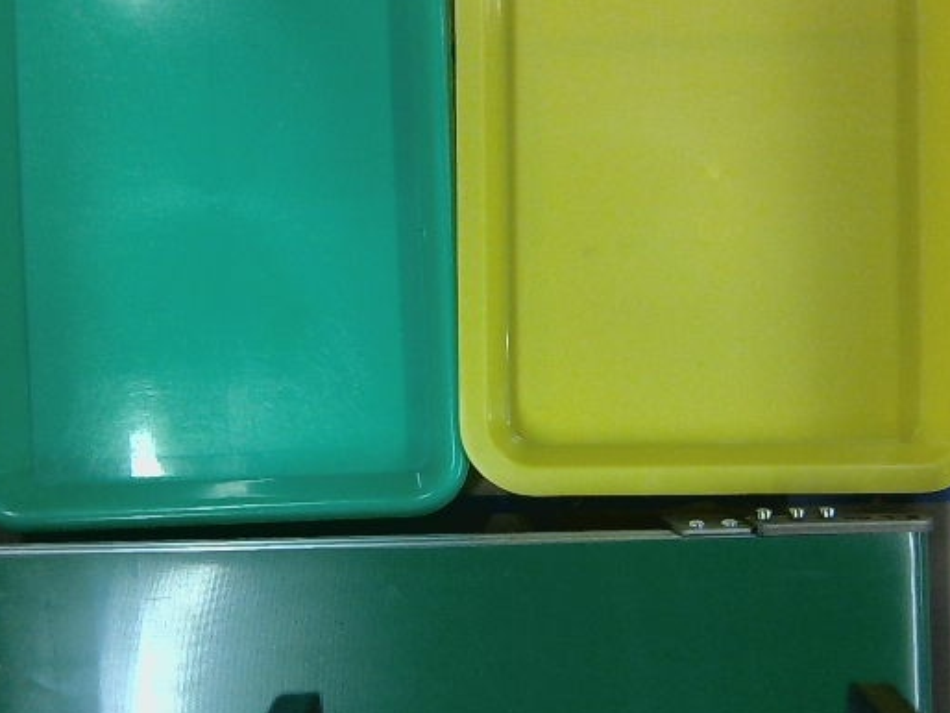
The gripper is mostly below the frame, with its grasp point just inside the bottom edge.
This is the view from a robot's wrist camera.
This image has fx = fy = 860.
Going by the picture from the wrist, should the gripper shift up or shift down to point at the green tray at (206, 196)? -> up
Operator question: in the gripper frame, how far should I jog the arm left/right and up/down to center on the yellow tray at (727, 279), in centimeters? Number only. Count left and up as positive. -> [-9.8, 8.7]
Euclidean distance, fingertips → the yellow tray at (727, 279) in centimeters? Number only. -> 32.8
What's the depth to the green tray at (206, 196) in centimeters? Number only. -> 45.1
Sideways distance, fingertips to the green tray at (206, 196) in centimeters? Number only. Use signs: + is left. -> 17.5
